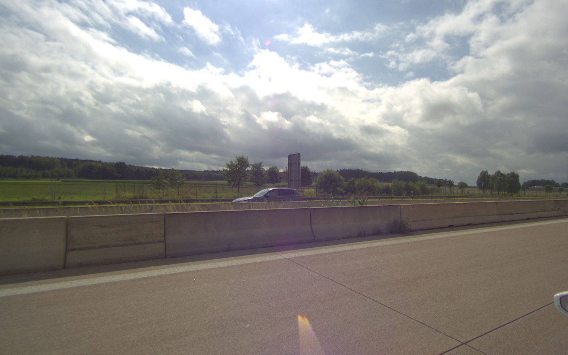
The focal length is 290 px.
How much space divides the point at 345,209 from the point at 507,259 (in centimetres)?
372

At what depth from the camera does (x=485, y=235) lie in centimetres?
825

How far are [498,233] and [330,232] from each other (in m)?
5.21

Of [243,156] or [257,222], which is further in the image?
[243,156]

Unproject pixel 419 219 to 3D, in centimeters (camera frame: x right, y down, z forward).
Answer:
(445, 129, 971)

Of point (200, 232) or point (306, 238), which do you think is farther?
point (306, 238)

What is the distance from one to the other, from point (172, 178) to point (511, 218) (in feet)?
152

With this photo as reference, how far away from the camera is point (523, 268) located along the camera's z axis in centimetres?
515

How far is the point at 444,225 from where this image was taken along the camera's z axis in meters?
9.90

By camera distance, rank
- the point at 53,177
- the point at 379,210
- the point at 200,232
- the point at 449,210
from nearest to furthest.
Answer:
the point at 200,232 < the point at 379,210 < the point at 449,210 < the point at 53,177

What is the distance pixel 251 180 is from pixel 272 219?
186 feet

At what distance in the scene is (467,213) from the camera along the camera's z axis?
11160 mm

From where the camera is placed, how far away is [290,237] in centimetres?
699

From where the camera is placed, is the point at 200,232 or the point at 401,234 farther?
the point at 401,234

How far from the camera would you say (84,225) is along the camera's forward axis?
5.12 m

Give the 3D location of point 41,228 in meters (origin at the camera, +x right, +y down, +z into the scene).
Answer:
(-4.05, 0.78, 4.81)

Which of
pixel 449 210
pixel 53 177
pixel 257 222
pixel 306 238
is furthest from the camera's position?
pixel 53 177

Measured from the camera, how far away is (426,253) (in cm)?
605

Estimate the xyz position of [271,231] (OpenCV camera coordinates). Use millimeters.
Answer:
(-339, 1189, 6900)

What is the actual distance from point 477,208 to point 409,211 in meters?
4.14

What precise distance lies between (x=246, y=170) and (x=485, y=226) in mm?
48625

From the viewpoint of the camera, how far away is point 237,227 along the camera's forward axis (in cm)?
653

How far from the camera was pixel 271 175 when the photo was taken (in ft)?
219
